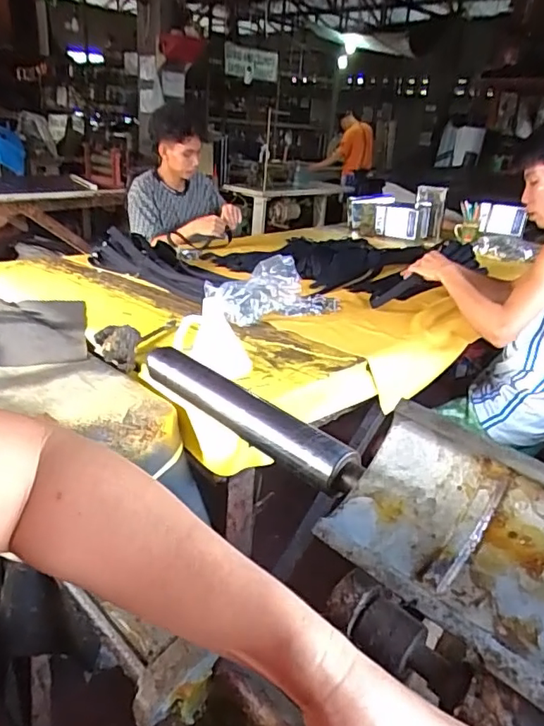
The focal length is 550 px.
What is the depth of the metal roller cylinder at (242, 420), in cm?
48.8
